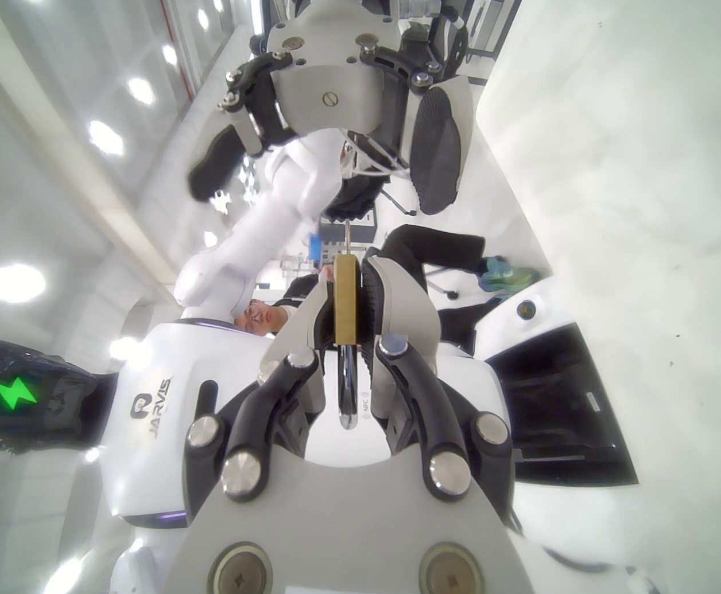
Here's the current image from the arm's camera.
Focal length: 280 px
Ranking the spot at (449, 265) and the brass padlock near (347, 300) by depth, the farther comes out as the spot at (449, 265).
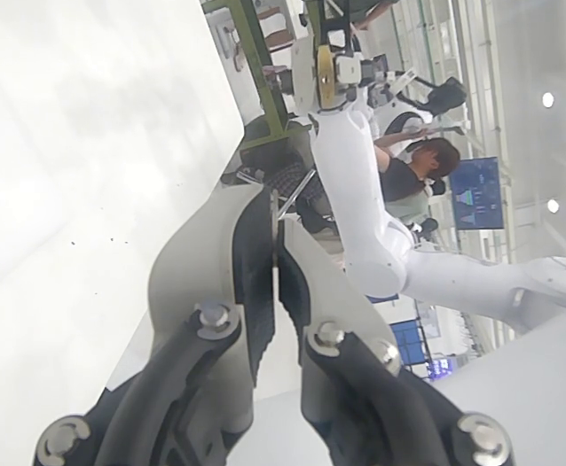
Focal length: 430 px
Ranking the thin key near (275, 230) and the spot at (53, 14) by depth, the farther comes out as the spot at (53, 14).
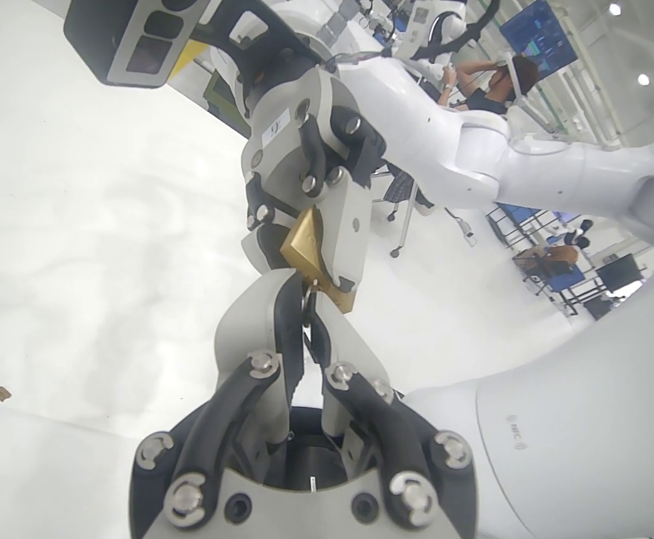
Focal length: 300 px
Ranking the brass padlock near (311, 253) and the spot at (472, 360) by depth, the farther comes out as the spot at (472, 360).
